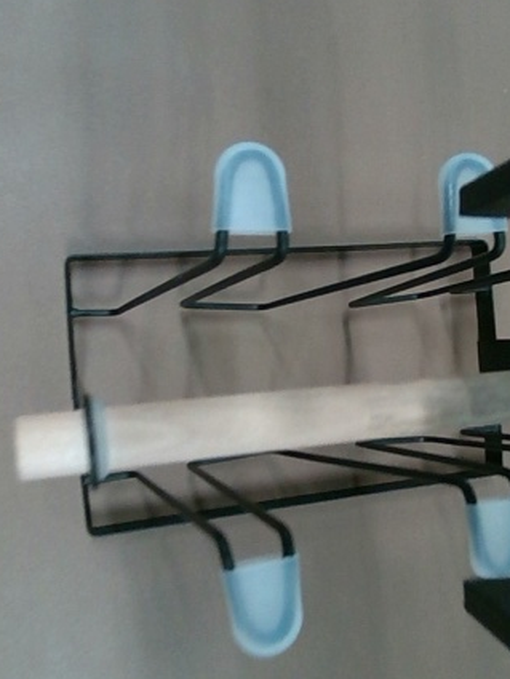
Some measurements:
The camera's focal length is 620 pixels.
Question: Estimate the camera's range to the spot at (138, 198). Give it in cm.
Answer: 30.3 cm

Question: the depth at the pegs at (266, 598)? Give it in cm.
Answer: 15.7 cm

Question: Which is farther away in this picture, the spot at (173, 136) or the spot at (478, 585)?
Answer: the spot at (173, 136)

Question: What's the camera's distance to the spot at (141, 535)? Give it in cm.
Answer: 29.8 cm

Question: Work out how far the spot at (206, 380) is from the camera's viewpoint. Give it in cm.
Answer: 31.0 cm

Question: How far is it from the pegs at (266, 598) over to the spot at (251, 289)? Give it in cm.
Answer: 18.6 cm

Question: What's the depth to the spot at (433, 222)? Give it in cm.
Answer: 35.1 cm

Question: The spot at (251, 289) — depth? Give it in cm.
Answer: 31.9 cm

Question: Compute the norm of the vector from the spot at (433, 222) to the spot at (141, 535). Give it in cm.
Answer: 23.1 cm

